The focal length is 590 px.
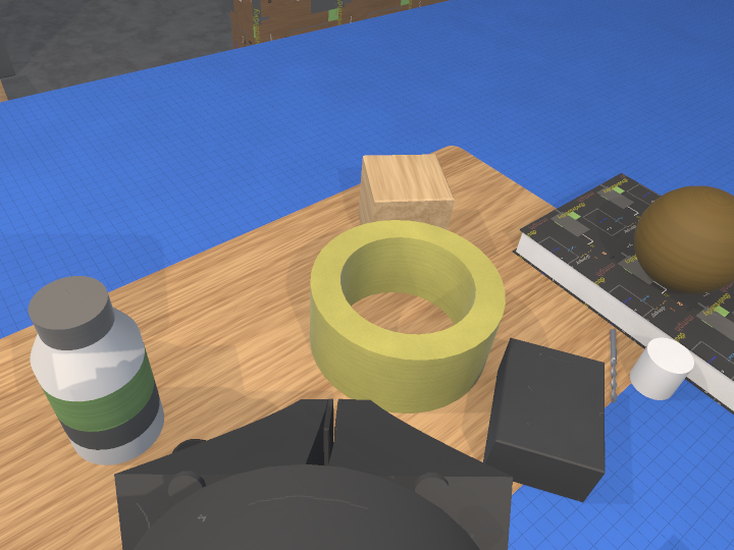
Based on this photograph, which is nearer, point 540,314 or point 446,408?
point 446,408

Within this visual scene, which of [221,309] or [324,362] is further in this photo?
[221,309]

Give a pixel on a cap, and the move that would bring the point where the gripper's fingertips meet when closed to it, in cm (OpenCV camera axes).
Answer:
[661,369], offset (17.1, 1.6, 18.1)

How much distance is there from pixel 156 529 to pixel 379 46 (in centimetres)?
65.9

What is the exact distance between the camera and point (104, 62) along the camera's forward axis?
7.868 ft

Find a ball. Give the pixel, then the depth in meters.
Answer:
(688, 239), 0.337 meters

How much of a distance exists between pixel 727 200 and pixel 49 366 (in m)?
0.362

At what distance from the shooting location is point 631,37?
0.743 m

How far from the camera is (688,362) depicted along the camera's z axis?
1.087 ft

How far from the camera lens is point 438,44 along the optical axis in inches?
26.86

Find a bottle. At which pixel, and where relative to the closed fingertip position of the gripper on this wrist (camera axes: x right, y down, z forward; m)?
(95, 371), offset (-0.105, 0.004, 0.099)

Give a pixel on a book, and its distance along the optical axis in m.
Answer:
(624, 291), 0.376 m

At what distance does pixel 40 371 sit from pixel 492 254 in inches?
11.59

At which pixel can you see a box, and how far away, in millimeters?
(547,420), 290 millimeters

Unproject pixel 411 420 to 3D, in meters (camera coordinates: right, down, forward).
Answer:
(0.024, 0.079, 0.321)

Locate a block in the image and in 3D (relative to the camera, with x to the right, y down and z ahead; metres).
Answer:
(405, 189), at (0.025, -0.055, 0.383)

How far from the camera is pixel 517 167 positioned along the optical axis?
1.670 feet

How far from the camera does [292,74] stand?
600 mm

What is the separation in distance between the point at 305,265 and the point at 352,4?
1.510 metres

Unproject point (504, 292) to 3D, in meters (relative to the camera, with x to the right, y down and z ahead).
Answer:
(0.077, 0.010, 0.329)

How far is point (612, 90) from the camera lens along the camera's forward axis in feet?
2.071

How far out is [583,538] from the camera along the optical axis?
0.282 meters

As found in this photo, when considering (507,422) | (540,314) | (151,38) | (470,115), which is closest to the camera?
(507,422)
